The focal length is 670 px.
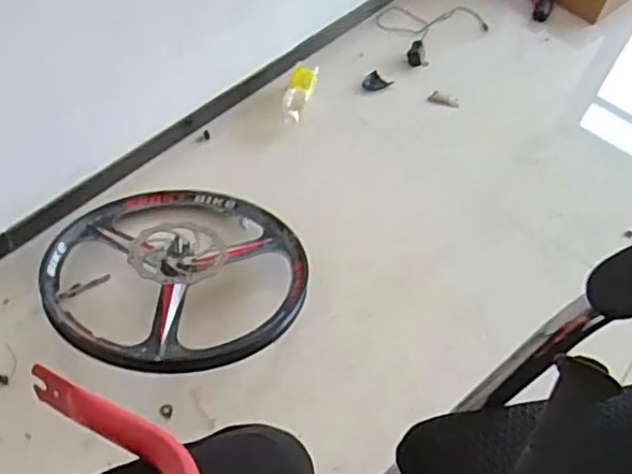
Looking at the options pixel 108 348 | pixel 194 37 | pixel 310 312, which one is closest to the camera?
pixel 108 348

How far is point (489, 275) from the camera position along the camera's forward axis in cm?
120.0

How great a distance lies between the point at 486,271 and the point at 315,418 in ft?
1.36

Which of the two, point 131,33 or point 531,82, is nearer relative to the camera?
point 131,33

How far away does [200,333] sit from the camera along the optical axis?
117.1 centimetres

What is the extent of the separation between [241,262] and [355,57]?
25.32 inches

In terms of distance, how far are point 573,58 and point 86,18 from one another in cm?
124.8

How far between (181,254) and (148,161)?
0.30 m

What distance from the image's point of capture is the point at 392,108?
4.917 feet

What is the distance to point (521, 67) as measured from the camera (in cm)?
165.5

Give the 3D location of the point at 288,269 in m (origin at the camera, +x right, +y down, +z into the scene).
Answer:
(-0.046, 0.055, 1.131)

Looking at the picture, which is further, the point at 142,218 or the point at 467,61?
the point at 467,61

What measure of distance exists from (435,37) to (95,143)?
0.92 m

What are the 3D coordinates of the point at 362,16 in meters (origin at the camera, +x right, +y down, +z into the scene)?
(0.115, -0.543, 1.659)

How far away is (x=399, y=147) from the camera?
141.8 cm

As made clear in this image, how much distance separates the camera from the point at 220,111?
1.40 metres

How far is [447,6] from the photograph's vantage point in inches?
69.67

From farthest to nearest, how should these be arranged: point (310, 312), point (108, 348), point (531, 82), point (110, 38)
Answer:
1. point (531, 82)
2. point (310, 312)
3. point (110, 38)
4. point (108, 348)

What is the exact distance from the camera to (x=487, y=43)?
1.71 meters

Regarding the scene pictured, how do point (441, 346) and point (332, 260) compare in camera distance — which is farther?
point (332, 260)

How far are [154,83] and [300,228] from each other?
1.214 feet

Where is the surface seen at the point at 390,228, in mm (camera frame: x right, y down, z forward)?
(141, -16, 1259)

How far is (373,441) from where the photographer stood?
99.9cm
